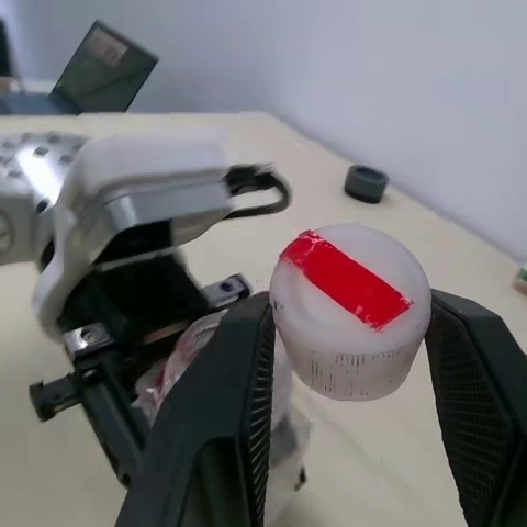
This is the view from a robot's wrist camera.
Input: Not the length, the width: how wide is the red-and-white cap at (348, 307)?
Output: 3.1 cm
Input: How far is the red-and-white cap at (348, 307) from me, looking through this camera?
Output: 8.6 cm
